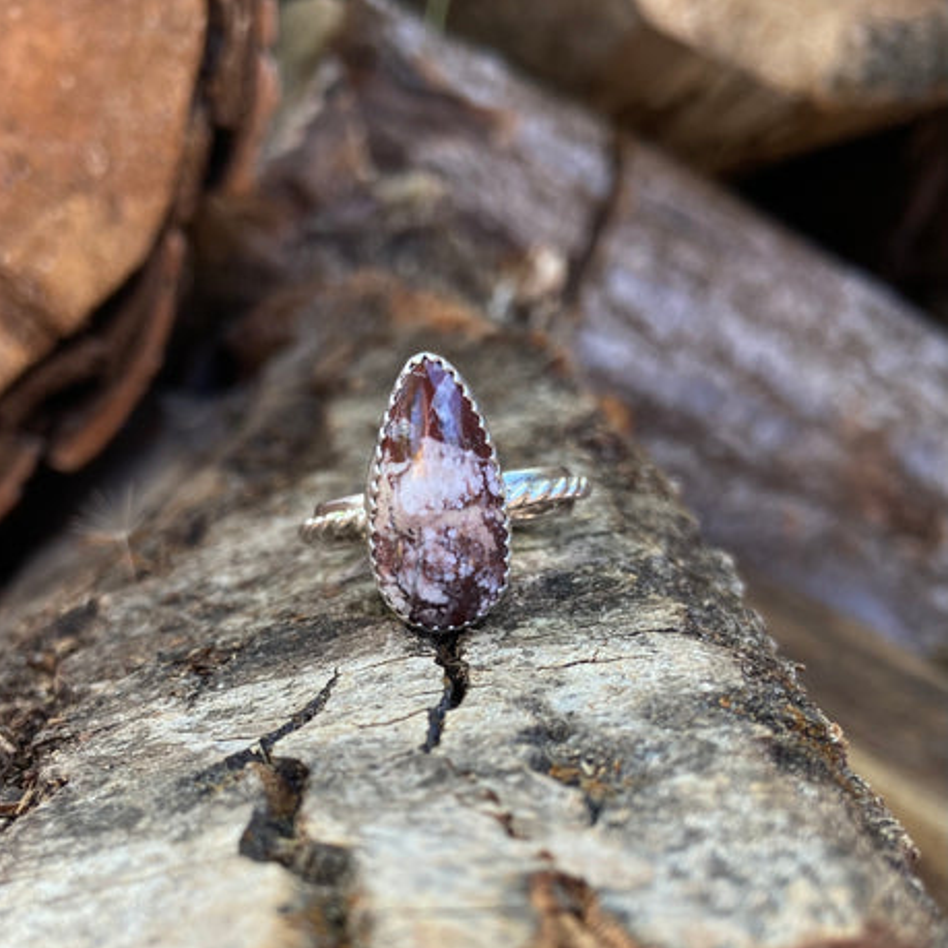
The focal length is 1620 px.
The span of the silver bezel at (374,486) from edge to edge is 10 mm.
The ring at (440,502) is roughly 19 mm across.
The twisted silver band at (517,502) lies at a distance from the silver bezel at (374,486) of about 11 mm.
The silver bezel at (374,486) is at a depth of 116 mm.
